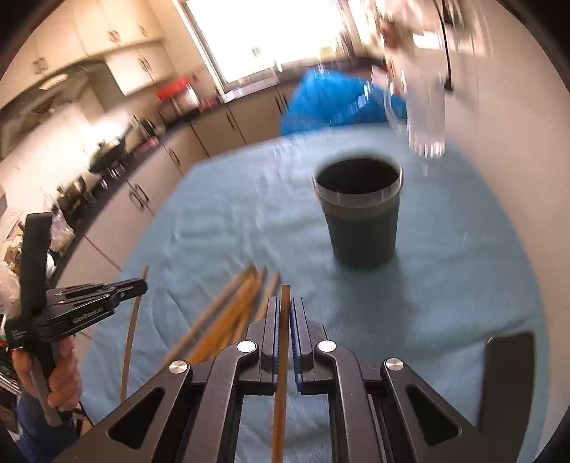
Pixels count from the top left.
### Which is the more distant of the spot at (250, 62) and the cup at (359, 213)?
The spot at (250, 62)

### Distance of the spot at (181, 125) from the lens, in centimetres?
129.4 cm

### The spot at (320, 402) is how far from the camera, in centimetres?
15.3 cm

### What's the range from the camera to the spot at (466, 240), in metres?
0.194 m

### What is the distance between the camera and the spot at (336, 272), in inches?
9.2 in

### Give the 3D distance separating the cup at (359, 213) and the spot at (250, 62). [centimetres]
209.2 cm

